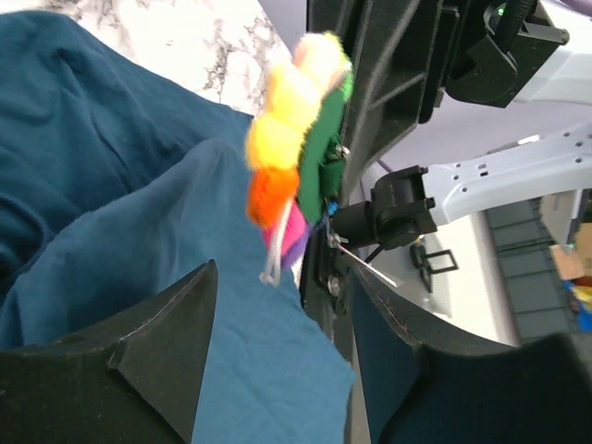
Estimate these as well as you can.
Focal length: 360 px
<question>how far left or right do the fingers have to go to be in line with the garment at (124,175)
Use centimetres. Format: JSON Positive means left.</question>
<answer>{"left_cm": 11.2}</answer>
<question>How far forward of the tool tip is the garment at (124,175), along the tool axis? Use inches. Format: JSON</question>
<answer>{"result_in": 4.1}</answer>
